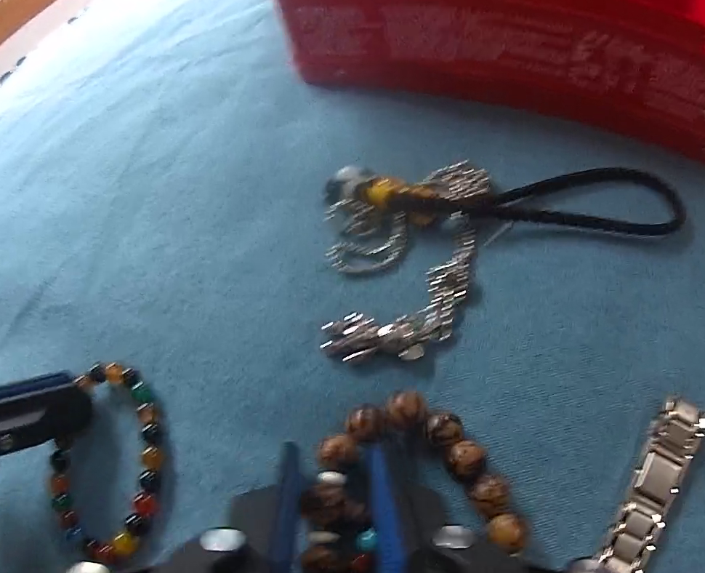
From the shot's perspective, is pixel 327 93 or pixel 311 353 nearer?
pixel 311 353

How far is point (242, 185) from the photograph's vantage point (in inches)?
7.26

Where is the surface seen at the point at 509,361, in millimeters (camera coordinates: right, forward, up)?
(47, 125, -21)

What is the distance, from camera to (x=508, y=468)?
0.357 ft

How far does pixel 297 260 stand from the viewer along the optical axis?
158mm

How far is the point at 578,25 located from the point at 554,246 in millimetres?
95

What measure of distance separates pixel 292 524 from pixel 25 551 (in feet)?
0.419

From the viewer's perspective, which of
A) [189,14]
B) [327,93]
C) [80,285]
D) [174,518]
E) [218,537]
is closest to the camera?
[218,537]

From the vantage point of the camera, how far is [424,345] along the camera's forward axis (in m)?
0.132

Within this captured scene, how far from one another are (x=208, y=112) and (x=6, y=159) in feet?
0.702

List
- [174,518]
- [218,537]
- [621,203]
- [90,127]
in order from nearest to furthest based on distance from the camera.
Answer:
[218,537]
[174,518]
[621,203]
[90,127]

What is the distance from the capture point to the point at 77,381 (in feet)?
0.457

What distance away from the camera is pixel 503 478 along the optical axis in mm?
107

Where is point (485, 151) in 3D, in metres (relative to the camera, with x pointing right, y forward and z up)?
(0.054, 0.173, 0.056)

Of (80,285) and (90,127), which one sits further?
(90,127)

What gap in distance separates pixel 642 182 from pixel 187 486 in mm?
203

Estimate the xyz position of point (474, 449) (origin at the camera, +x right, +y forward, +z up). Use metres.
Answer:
(0.032, 0.108, -0.042)

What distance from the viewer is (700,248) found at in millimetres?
133

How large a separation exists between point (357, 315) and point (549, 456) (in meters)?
0.071

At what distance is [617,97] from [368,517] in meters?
0.190

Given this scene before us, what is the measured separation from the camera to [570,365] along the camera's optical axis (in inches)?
4.75

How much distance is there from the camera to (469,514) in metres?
0.105

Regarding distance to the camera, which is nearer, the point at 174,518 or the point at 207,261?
the point at 174,518
